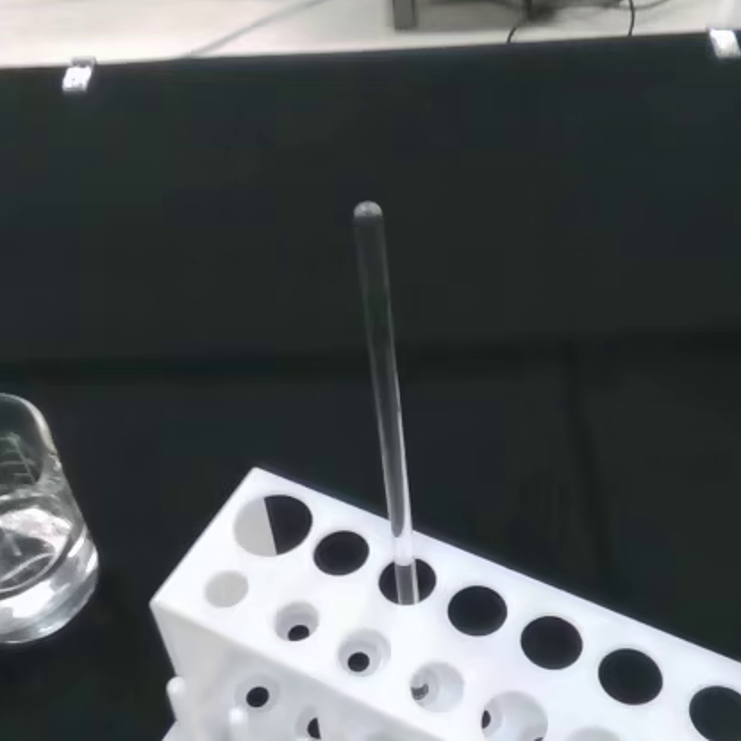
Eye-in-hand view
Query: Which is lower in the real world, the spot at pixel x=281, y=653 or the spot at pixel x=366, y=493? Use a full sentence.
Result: Of the spot at pixel x=281, y=653 and the spot at pixel x=366, y=493, the spot at pixel x=366, y=493 is lower.
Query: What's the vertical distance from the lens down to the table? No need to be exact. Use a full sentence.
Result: The camera is 44cm above the table.
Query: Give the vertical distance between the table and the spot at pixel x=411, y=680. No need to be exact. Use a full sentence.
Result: The spot at pixel x=411, y=680 is 9cm above the table.
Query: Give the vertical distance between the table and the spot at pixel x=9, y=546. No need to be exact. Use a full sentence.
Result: Relative to the table, the height of the spot at pixel x=9, y=546 is 6cm.
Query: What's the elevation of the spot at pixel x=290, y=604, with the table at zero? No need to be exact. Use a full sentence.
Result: The spot at pixel x=290, y=604 is 9cm above the table.
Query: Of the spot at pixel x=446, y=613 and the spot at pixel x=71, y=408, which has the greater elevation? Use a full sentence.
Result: Of the spot at pixel x=446, y=613 and the spot at pixel x=71, y=408, the spot at pixel x=446, y=613 is higher.
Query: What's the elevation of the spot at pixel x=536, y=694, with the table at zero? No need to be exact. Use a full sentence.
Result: Relative to the table, the height of the spot at pixel x=536, y=694 is 9cm.
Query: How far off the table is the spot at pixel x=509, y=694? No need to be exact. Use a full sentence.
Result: Measured up from the table, the spot at pixel x=509, y=694 is at 9cm.
